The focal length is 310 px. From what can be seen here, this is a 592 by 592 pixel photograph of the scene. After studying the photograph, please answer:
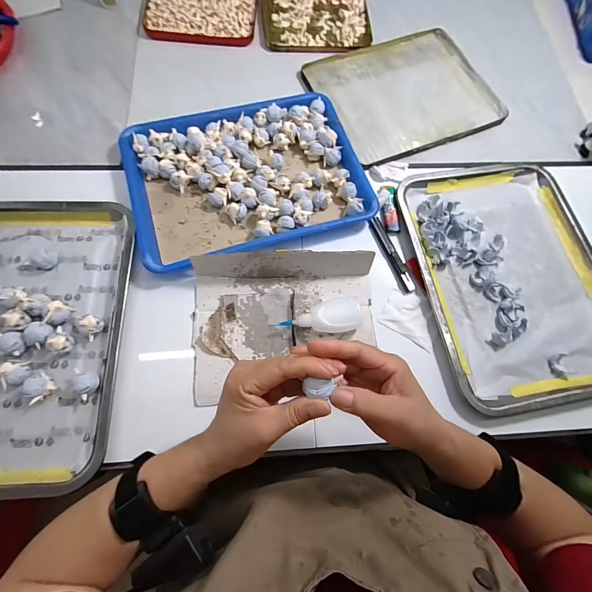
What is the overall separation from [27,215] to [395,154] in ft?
1.773

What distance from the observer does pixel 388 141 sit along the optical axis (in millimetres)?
500

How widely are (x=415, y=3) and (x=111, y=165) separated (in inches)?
25.72

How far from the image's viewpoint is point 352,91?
0.532 m

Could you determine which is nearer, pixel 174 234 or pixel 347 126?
pixel 174 234

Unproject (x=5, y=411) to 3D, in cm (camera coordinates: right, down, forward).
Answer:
(-33.2, 13.2, 35.3)

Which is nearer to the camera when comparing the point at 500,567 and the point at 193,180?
the point at 500,567

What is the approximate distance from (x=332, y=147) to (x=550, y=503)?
49.7cm

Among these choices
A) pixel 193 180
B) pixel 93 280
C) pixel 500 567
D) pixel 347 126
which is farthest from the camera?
pixel 347 126

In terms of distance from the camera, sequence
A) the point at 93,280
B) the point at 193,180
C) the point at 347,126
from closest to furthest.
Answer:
the point at 93,280 < the point at 193,180 < the point at 347,126

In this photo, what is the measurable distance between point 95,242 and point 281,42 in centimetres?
47.3

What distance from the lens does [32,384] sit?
0.341 meters

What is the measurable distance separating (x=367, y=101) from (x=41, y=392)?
0.626 metres

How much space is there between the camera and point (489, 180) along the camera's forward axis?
0.479 metres

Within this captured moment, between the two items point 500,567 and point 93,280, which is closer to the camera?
point 500,567

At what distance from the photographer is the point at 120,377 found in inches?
14.05

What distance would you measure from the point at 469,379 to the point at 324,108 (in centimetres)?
44.7

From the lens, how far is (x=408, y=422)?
24.1 cm

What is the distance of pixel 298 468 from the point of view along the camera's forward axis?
418mm

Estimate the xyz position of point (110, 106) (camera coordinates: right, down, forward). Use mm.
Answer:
(-296, -303, 493)

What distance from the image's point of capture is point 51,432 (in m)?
0.347

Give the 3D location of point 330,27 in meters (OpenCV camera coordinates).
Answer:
(0.063, -0.499, 0.572)

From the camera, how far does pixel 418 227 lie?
1.455 feet
